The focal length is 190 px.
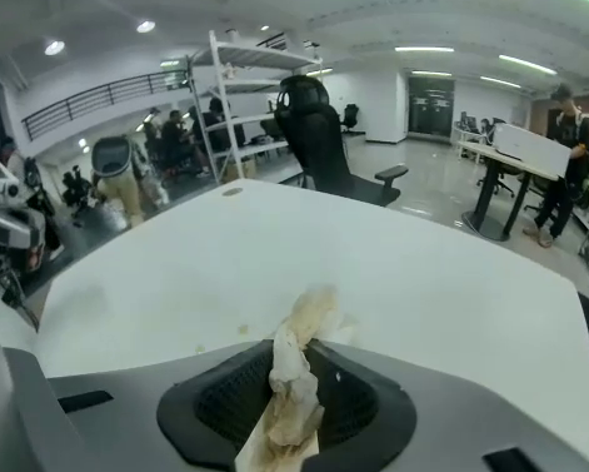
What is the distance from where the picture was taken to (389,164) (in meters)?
3.46

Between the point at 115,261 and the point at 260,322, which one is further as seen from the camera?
the point at 115,261

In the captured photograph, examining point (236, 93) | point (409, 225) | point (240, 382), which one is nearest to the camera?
point (240, 382)

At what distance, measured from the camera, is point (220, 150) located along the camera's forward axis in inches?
94.39

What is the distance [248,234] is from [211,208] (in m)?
0.17

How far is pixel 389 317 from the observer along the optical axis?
0.15 metres

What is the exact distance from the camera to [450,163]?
137.67 inches

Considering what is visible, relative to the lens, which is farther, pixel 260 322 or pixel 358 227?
pixel 358 227

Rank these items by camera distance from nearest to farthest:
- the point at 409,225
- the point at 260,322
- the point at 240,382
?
1. the point at 240,382
2. the point at 260,322
3. the point at 409,225

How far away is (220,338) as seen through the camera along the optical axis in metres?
0.15

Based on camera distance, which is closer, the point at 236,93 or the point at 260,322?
the point at 260,322

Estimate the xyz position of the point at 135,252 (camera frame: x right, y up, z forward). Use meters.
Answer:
(-0.301, -0.026, 0.294)

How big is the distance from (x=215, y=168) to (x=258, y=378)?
2797 mm

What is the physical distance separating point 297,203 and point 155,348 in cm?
32.3

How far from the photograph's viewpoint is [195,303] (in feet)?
0.61

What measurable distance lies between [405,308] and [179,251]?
321 mm

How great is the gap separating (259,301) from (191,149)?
3632 mm

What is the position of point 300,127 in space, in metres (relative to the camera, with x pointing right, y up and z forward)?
(0.031, 0.504, 0.821)

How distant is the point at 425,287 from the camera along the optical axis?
0.573 feet

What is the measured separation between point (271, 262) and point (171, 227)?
26.9 centimetres

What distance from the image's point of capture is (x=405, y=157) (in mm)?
3935

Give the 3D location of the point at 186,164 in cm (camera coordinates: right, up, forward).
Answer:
(-202.9, 139.0, 322.7)

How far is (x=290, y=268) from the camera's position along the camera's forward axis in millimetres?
221
